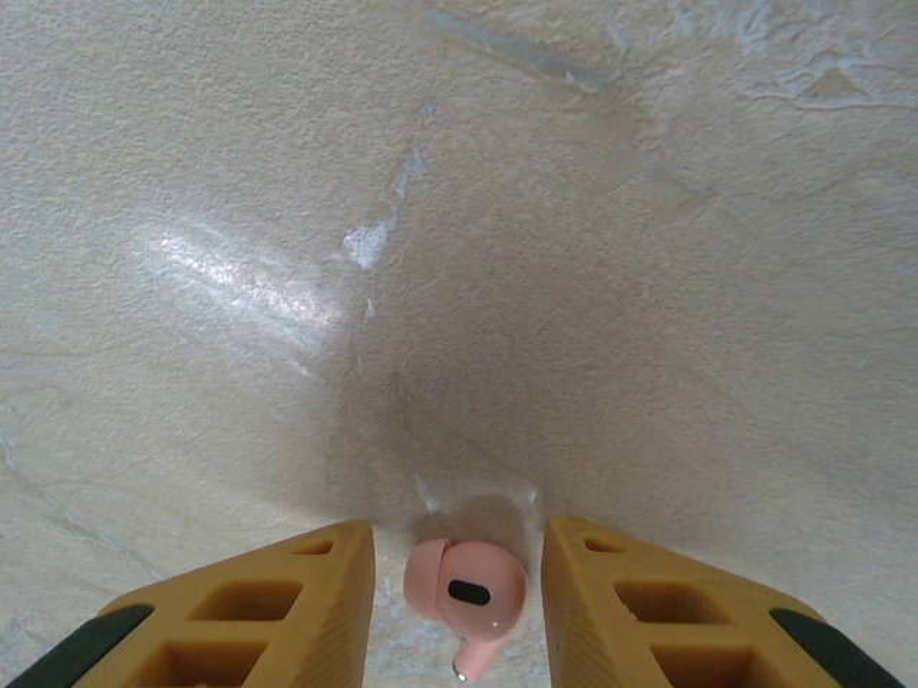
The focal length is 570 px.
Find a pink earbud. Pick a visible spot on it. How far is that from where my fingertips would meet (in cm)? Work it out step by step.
Where the fingertips would meet: at (459, 544), depth ~ 9.4 cm
Pink earbud: at (466, 586), depth ~ 9.5 cm
Forward = object depth - fingertip depth = 9.5 - 9.4 = 0.1 cm
Right of the fingertips ~ 0.1 cm
Down from the fingertips ~ 0.8 cm
Distance = sqrt(forward**2 + right**2 + down**2) = sqrt(0.1**2 + 0.1**2 + 0.8**2) = 0.8 cm
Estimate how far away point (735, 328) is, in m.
0.08
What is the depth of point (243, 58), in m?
0.08
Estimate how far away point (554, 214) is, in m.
0.08
